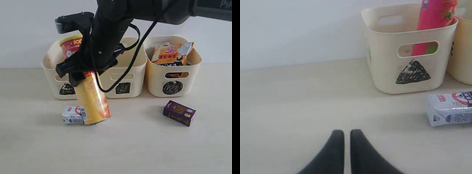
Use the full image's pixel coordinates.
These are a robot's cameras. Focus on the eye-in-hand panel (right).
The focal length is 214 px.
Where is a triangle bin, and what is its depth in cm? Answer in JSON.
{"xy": [383, 65], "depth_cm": 44.4}
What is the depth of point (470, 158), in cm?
32.3
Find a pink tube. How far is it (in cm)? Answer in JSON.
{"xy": [433, 17], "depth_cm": 41.4}
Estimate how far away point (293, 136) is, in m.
0.406
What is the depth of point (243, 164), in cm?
36.2
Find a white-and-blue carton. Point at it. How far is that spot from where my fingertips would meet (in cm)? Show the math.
Where the fingertips would meet: pixel (350, 152), depth: about 12.0 cm
White-and-blue carton: pixel (457, 107), depth: about 35.2 cm
Ahead = object depth - fingertip depth = 35.2 - 12.0 = 23.2 cm
Right of the fingertips: about 17.7 cm
Down from the fingertips: about -1.1 cm
Distance = sqrt(ahead^2 + right^2 + down^2) = sqrt(23.2^2 + 17.7^2 + (-1.1)^2) = 29.2 cm
